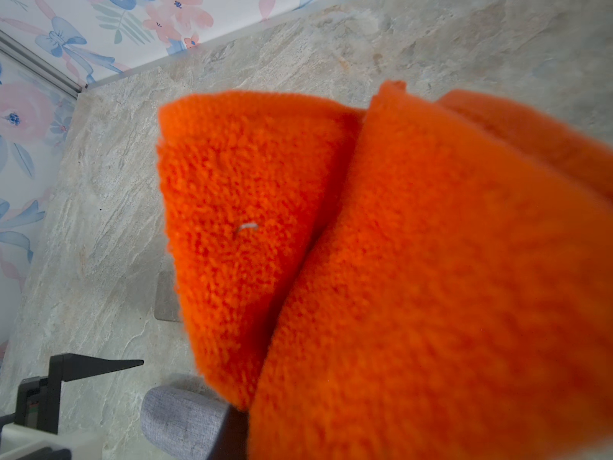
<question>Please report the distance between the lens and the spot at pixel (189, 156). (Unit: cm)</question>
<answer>5.9 centimetres</answer>
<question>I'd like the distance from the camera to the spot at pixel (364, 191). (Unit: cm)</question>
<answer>6.9 centimetres</answer>
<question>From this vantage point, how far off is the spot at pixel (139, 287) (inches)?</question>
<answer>15.8 inches</answer>
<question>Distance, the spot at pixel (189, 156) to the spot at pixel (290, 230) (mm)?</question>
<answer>30 millimetres</answer>
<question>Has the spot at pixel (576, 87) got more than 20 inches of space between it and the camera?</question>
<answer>no</answer>
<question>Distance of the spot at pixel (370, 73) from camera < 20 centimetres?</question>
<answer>no</answer>
